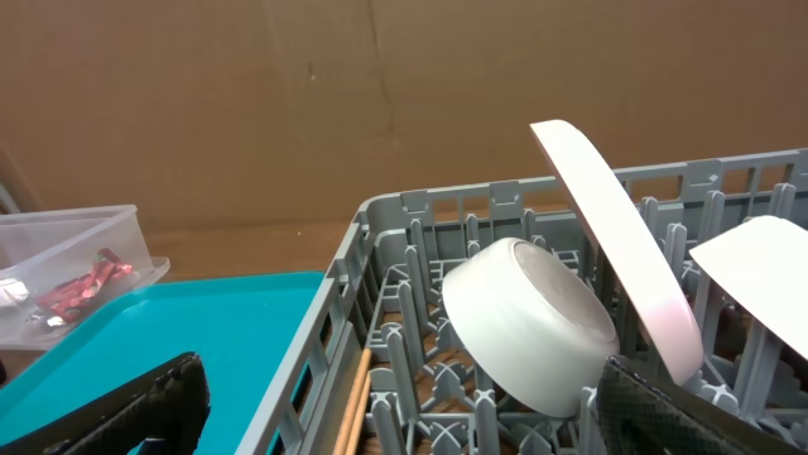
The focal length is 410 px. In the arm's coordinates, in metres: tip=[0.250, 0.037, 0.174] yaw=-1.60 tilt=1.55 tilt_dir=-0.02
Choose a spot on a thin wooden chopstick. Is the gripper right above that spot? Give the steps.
Thin wooden chopstick: at (357, 387)
Spot straight below the gripper: below the image
Error right in the image ≈ -0.060 m
Error up in the image ≈ 0.155 m
Image right, in the arm's axes = (cos(yaw), sin(yaw)) = (cos(-1.60), sin(-1.60)) = (-0.029, -1.000)
Image up, in the arm's axes = (-sin(yaw), cos(yaw)) = (1.000, -0.029)
Move = error right × image right + error up × image up = -0.060 × (-0.029, -1.000) + 0.155 × (1.000, -0.029) = (0.157, 0.056) m
Target = tip + move = (0.250, 0.037) + (0.157, 0.056) = (0.407, 0.093) m
Length of the move = √(0.157² + 0.056²) = 0.167 m
Lined up (within 0.02 m)? 0.167 ≥ 0.02, so no
